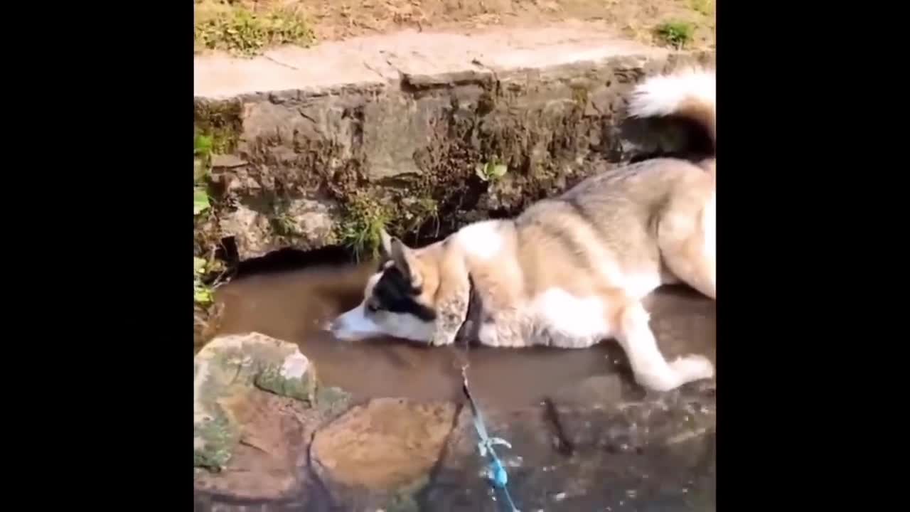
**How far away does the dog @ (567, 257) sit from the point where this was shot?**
approximately 375 cm

